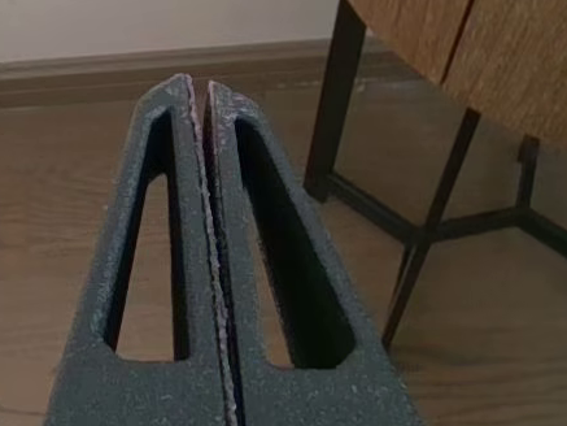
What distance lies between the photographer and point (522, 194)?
0.954 meters

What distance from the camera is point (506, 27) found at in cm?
50.4

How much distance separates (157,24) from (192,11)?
0.154ft

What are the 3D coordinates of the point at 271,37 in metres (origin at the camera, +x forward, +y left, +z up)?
(1.075, 0.017, 0.223)

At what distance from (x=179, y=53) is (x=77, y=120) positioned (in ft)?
0.534

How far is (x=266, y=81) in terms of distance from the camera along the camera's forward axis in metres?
1.115

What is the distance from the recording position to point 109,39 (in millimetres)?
1019

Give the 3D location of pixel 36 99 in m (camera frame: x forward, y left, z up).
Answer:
(1.075, 0.324, 0.148)

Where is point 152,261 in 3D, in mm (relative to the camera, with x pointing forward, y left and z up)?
(983, 154, -57)

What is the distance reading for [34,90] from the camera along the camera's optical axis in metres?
1.058

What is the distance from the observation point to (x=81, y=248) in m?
0.983

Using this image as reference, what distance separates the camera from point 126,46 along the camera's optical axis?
1035mm

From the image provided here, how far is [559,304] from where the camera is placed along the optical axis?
3.188ft

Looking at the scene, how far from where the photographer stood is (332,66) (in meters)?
0.821
